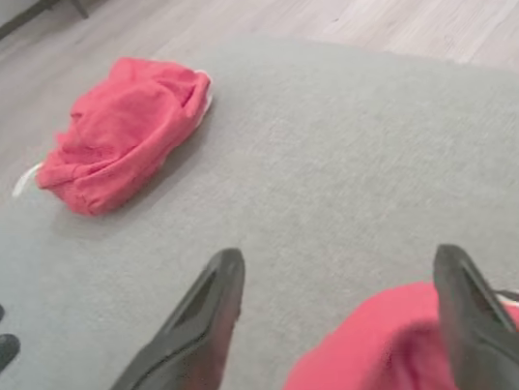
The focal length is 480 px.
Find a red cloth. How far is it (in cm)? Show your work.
Location: (139, 110)
Edges: (60, 196), (180, 65)
Apparent span = √((180 − 60)² + (196 − 65)²) = 178 px
Real span ≈ 15.7 cm
Depth = focal length × real span ÷ apparent span = 480 × 15.7 ÷ 178 = 42.3 cm
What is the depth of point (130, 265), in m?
0.352
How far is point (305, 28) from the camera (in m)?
1.301
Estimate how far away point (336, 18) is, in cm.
129.6
